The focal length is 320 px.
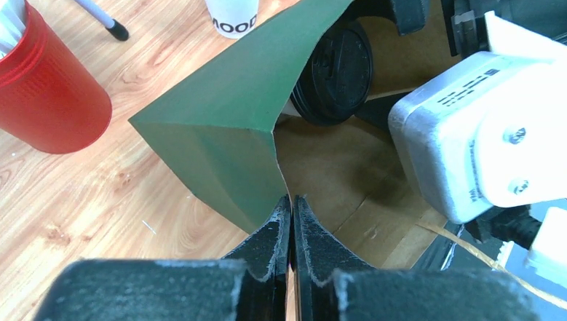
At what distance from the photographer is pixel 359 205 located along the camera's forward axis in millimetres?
211

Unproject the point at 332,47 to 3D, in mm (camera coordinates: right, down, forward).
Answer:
(36, -82, 228)

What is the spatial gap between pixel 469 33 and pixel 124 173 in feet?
1.231

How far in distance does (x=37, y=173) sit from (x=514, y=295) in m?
0.462

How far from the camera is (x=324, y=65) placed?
229 mm

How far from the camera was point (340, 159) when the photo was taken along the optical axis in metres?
0.257

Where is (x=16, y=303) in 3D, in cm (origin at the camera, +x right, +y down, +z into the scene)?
(-27.3, 14.6, 32.7)

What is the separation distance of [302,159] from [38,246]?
306 mm

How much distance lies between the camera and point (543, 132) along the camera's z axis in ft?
0.282

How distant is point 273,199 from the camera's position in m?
0.153

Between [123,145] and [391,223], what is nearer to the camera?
[391,223]

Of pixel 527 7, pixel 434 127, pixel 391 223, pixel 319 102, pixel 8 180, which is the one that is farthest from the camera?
pixel 8 180

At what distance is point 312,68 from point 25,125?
292mm

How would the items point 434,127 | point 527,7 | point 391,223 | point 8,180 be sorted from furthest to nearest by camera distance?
point 8,180 > point 391,223 > point 527,7 > point 434,127

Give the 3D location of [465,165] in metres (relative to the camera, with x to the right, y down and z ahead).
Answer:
(0.052, 0.001, 0.088)

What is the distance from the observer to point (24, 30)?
26.1cm

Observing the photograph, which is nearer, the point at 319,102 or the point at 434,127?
the point at 434,127

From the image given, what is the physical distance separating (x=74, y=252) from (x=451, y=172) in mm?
391

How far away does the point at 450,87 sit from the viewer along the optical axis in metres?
0.094

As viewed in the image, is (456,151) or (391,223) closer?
(456,151)

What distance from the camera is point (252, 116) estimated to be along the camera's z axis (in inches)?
5.19

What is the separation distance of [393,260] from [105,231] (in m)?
0.322

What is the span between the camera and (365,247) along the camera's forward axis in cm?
18.2
